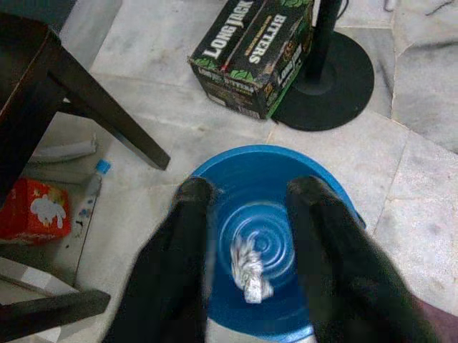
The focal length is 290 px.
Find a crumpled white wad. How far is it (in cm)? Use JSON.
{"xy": [249, 275], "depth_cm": 57.9}
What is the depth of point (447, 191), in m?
0.61
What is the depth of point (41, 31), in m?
0.32
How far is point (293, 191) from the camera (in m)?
0.09
